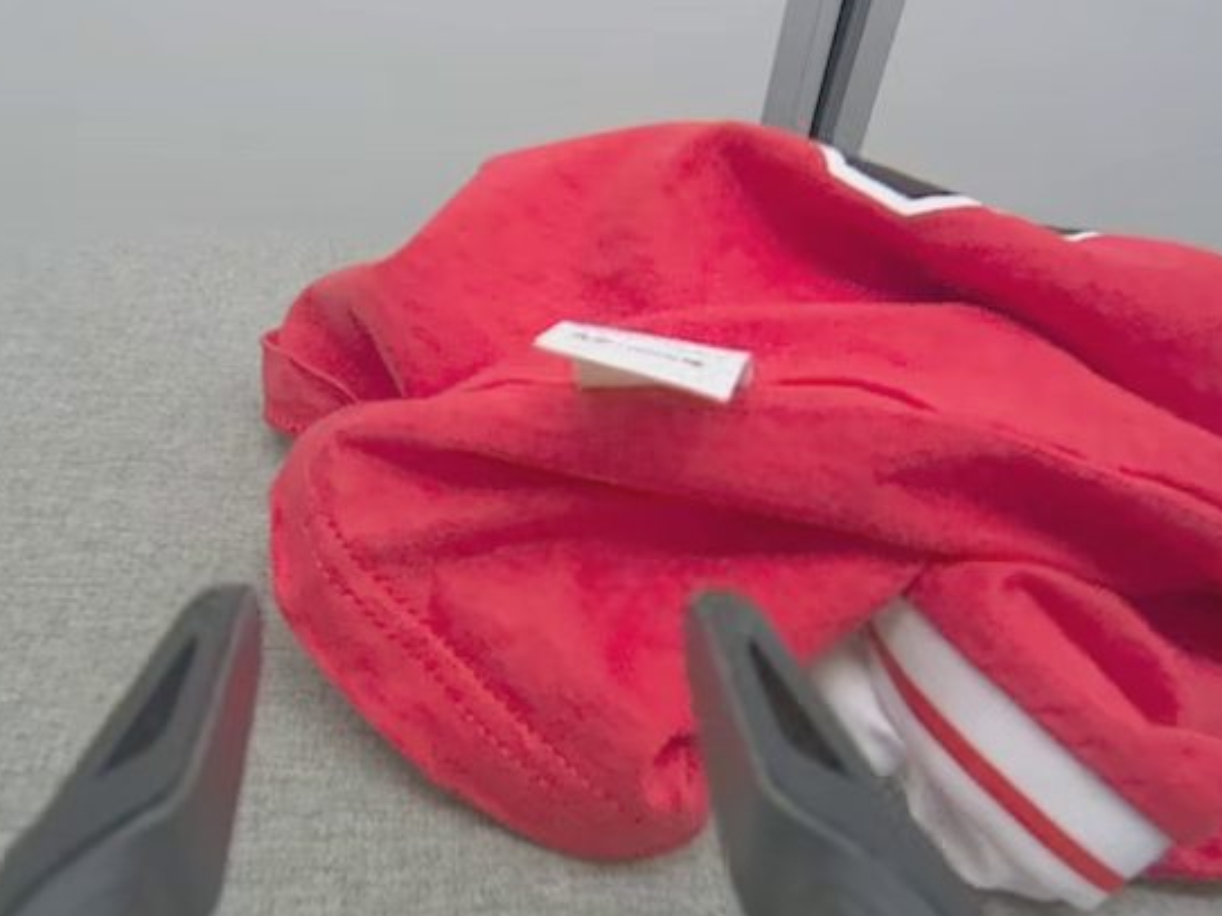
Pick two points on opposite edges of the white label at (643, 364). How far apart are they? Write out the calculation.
Physical size ≈ 3.0 cm
Opposite edges: (536, 346), (743, 382)
Apparent size = √((743 − 536)² + (382 − 346)²) = 210 px
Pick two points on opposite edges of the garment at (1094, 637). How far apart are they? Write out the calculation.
Physical size ≈ 10.9 cm
Opposite edges: (1069, 900), (1132, 238)
Apparent size = √((1132 − 1069)² + (900 − 238)²) = 665 px
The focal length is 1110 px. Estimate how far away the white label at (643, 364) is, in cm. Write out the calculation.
Distance = focal length × physical size ÷ apparent size = 1110 × 3.0 ÷ 210 = 15.9 cm
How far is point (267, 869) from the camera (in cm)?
16.3
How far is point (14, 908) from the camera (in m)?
0.067
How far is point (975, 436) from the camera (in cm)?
15.8
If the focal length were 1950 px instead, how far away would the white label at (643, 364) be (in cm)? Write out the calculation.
Distance = focal length × physical size ÷ apparent size = 1950 × 3.0 ÷ 210 = 27.9 cm
